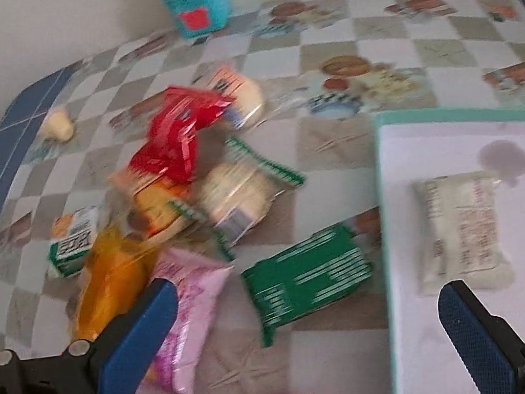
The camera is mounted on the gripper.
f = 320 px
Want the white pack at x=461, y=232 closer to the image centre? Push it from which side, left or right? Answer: right
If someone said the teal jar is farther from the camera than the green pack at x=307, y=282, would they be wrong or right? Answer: right
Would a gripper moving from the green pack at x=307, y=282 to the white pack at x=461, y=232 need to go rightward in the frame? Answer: yes
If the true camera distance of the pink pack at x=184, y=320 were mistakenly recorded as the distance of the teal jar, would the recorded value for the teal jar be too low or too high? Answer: too low
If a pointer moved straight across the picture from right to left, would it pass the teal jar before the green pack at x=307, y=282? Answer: no
